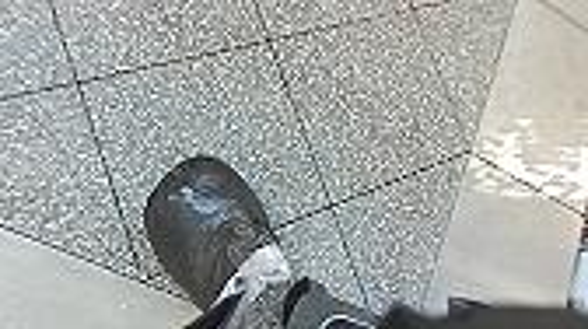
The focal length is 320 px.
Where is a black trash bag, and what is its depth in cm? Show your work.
Pixel: (208, 225)
Edges: (165, 263), (244, 184)
Span in the image = sqrt((244 - 165)^2 + (263 - 184)^2) = 112 px
Real span ≈ 25.8 cm
Depth = focal length * real span / span in the image = 320 * 25.8 / 112 = 73.7 cm
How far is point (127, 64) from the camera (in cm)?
86.0
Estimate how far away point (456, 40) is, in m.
1.188
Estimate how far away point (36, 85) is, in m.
0.792
